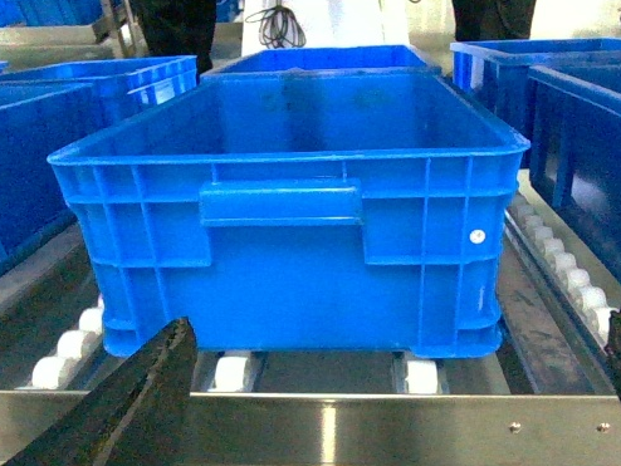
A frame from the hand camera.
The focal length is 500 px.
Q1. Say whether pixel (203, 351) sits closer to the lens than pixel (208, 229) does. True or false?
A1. false

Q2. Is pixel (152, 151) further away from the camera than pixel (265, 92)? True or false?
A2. false

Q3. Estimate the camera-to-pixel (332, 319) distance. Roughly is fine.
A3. It's about 361 mm away.

